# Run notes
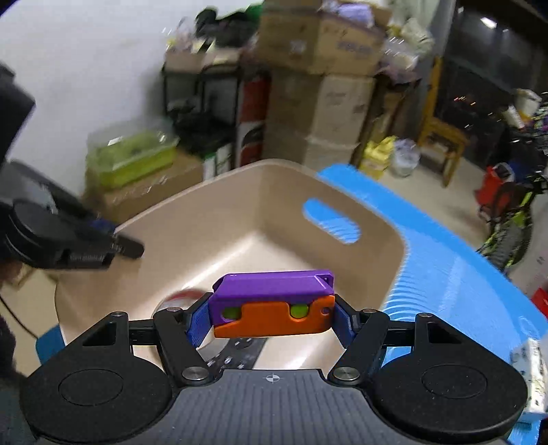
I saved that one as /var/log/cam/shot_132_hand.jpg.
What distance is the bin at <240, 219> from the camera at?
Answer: 332 millimeters
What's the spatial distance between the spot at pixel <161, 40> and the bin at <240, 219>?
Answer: 1005 millimeters
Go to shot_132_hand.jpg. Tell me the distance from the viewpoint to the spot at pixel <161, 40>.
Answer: 752 millimeters
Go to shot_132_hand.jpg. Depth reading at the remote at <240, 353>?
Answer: 233 millimeters
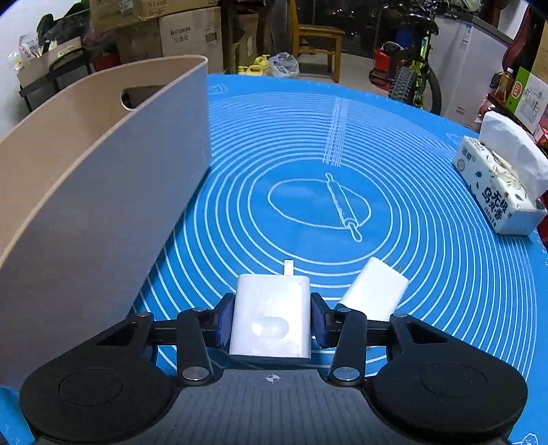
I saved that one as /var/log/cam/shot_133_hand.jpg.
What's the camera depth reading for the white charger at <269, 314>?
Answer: 121 millimeters
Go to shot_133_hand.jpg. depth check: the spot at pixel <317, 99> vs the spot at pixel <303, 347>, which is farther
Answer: the spot at pixel <317, 99>
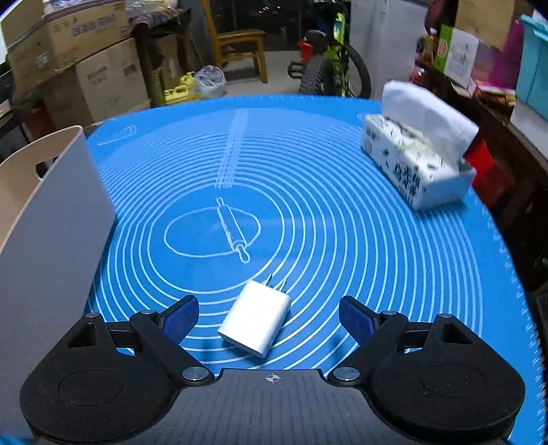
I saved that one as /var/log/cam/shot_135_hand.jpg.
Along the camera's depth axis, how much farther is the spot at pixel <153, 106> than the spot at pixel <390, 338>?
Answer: 957 millimeters
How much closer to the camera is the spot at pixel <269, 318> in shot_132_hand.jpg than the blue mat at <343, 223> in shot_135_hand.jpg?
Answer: 117 millimeters
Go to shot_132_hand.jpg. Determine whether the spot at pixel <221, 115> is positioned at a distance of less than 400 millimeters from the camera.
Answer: nope
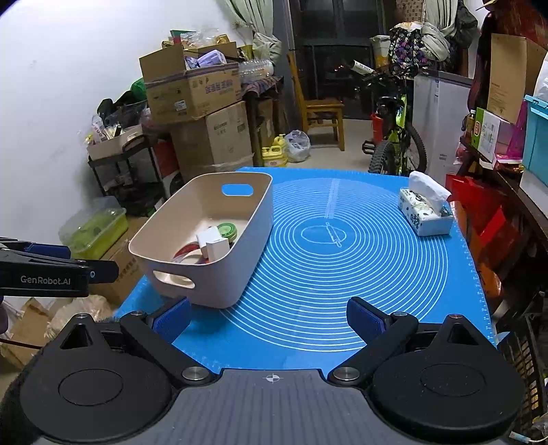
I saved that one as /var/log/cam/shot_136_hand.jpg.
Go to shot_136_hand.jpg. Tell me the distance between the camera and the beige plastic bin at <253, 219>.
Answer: 410 millimeters
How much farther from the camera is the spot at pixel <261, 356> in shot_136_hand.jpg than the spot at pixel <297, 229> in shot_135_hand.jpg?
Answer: 101 millimeters
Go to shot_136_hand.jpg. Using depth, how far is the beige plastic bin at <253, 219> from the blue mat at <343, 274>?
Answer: 184 millimeters
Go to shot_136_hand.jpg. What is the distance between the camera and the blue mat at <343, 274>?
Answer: 442 millimeters
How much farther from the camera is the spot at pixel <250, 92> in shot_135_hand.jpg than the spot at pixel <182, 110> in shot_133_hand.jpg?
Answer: 1403 millimeters
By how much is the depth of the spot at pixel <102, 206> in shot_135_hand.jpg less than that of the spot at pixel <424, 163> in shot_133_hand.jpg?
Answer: 60 millimeters
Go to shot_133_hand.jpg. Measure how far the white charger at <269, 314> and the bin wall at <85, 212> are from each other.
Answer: 101 millimeters
